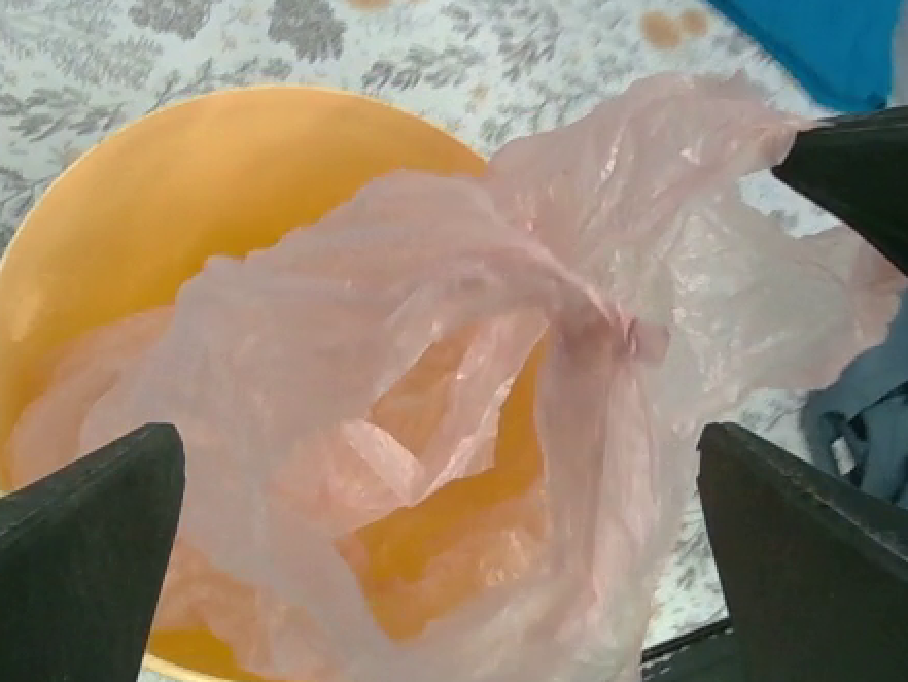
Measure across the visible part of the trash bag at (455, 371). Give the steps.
Physical size ≈ 23.3 cm
Opposite edges: (247, 669), (662, 77)
Size in pixels = √((662 - 247)² + (669 - 77)²) = 723 px
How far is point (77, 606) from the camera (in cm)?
10.6
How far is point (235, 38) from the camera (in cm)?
62.8
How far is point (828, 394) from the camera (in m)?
0.699
